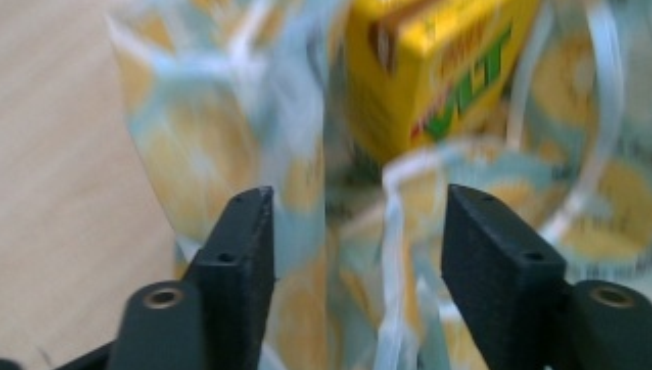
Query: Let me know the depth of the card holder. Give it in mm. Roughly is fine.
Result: No card holder visible.
Query: At which pixel can you see a carton, and how far away, in mm?
Result: [438, 52], 148 mm
Query: Find the difference in distance from the camera, pixel [3, 332] versus pixel [618, 305]. Give it in mm. Roughly is fine.
Result: 153 mm.
